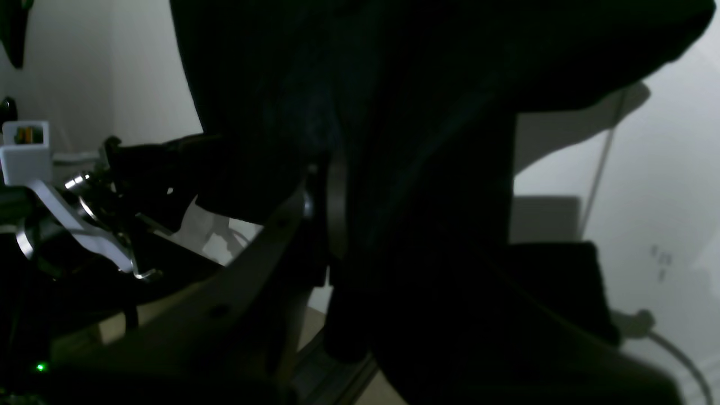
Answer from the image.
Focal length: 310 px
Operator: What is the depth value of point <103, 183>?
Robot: Approximately 21.9 centimetres.
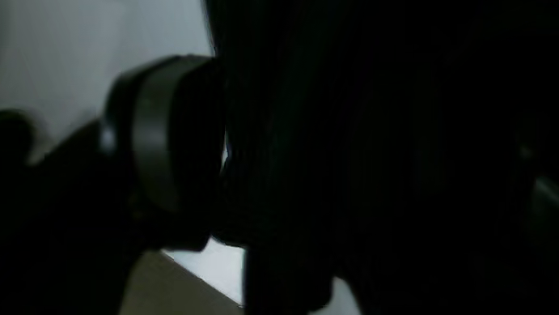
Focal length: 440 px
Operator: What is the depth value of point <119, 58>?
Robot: Approximately 25.7 centimetres.
